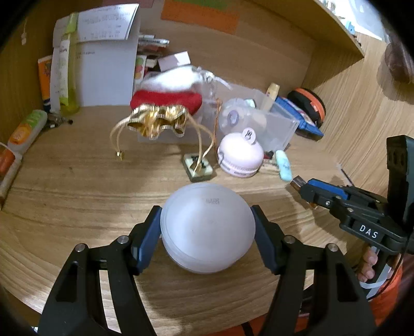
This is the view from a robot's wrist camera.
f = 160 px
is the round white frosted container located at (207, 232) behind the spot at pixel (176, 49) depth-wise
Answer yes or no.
No
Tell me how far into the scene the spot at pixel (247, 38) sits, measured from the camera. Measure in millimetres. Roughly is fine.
About 342 millimeters.
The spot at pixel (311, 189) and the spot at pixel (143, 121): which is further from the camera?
Farther: the spot at pixel (311, 189)
